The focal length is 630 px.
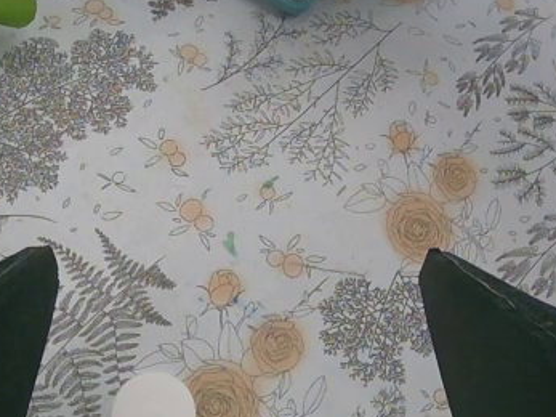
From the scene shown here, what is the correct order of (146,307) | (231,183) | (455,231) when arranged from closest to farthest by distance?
1. (146,307)
2. (231,183)
3. (455,231)

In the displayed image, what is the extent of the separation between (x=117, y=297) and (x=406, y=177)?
0.175 m

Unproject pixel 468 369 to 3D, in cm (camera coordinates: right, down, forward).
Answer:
(3.7, 3.1, 12.3)

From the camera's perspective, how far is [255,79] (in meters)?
0.362

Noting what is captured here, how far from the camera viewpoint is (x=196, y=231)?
327 millimetres

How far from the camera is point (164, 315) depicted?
0.311 m

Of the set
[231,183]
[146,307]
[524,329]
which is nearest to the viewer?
[524,329]

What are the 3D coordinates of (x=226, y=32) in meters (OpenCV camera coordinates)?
(-0.030, -0.103, 0.366)

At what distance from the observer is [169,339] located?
30.8 centimetres

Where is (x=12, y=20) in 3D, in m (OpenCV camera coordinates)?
(-0.131, -0.093, 0.300)

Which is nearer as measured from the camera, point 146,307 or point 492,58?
point 146,307

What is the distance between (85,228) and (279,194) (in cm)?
10.4

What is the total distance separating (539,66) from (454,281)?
331 millimetres

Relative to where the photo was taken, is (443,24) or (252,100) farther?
(443,24)

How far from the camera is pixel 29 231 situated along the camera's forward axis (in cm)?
30.6

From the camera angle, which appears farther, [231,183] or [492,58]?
[492,58]

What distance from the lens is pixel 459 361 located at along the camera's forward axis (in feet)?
0.425

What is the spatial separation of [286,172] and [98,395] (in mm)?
150

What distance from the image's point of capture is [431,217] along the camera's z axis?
1.189ft

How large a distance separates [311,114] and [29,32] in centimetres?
16.4

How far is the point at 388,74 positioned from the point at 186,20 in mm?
126

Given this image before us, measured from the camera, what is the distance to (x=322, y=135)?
0.361m

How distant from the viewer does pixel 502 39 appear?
414 millimetres
